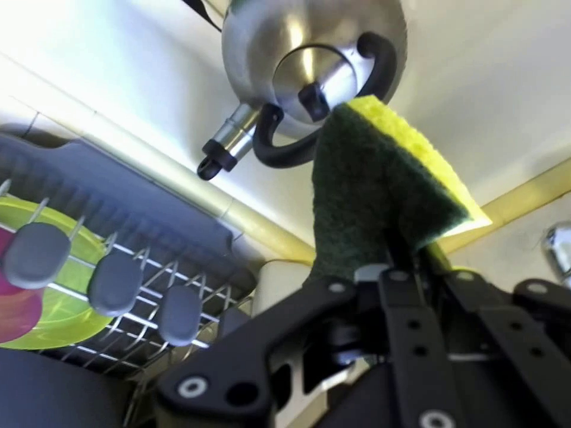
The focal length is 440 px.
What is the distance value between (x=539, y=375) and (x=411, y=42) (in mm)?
467

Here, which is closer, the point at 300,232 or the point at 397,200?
the point at 397,200

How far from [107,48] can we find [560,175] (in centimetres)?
44.9

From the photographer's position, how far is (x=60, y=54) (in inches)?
16.05

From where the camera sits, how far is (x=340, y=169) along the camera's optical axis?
16.5cm

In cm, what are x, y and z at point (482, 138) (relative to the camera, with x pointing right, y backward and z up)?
(21.2, -45.3, 8.2)

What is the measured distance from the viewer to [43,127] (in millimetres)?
411

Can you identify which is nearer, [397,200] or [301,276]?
[397,200]

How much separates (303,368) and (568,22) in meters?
0.47

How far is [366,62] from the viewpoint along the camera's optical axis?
370mm

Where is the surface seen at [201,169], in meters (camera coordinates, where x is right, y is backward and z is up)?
(-0.080, -0.434, 0.043)

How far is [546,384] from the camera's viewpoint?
73mm

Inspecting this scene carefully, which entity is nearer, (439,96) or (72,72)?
(72,72)

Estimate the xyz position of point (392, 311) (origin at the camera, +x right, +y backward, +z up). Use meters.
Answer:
(0.026, -0.102, -0.023)

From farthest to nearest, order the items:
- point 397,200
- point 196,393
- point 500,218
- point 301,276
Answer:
point 301,276 → point 500,218 → point 397,200 → point 196,393

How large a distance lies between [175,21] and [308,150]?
0.847 ft

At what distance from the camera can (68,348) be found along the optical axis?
617mm

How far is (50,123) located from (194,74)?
0.496 ft

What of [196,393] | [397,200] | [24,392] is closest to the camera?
[196,393]

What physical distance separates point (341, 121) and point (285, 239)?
0.35 m

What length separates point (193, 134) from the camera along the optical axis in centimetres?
46.0

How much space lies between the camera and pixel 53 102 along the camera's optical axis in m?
0.40

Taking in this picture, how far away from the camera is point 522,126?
1.380 feet
